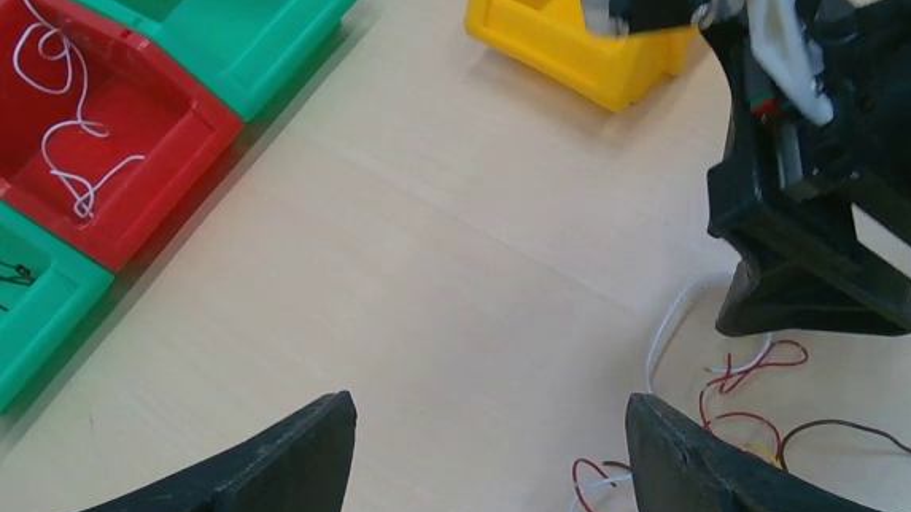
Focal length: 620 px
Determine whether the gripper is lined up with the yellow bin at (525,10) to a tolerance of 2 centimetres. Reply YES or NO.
NO
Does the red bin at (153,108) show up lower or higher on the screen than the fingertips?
In the image, the red bin at (153,108) appears higher than the fingertips.
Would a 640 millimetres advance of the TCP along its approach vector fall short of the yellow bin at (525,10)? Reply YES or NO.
NO
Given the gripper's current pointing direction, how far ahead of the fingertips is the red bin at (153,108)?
The red bin at (153,108) is 32.3 centimetres ahead.
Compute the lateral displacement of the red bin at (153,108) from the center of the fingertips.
Best guess: 25.0 centimetres left.
